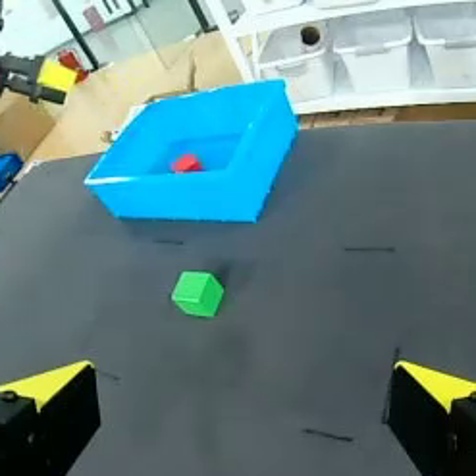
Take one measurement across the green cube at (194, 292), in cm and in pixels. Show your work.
Physical span ≈ 4.1 cm
Endpoints: (177, 286), (220, 301)
Apparent span = √((220 - 177)² + (301 - 286)²) = 46 px
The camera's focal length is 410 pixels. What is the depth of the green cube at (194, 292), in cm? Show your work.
Distance from the camera = focal length × physical span / apparent span = 410 × 4.1 / 46 = 36.5 cm
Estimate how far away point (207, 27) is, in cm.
339.9
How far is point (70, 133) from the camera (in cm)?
291.0
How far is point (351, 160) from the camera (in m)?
0.427
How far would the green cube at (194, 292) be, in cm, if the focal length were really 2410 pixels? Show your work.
Distance from the camera = focal length × physical span / apparent span = 2410 × 4.1 / 46 = 214.8 cm
